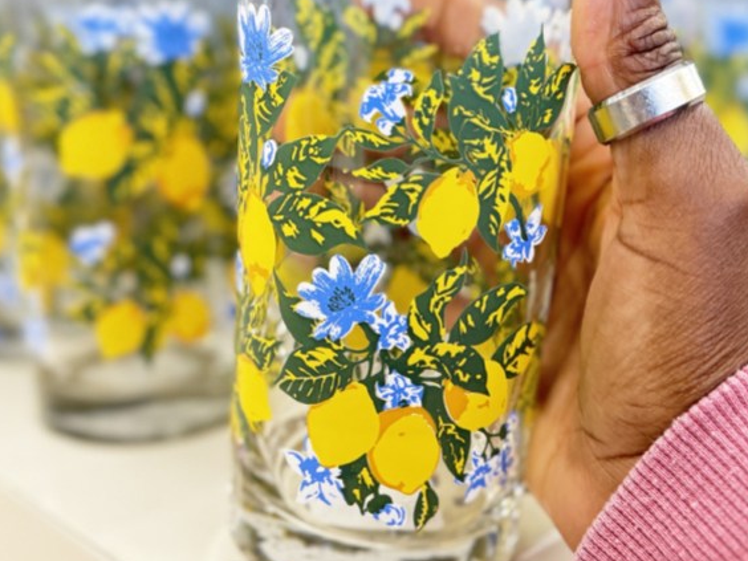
Give an estimate of the overall length of the silver ring at (x=647, y=102). Give it in mm. Leave out the unit.
23
Along the viewing direction, how far away is the blurred drinking glass in background at (x=121, y=153)? Give it in mm. Leave out the unit.
409
From where this photo was taken, how far away is the silver ring at (x=647, y=102)? Give it in mm. Leave out the unit.
315
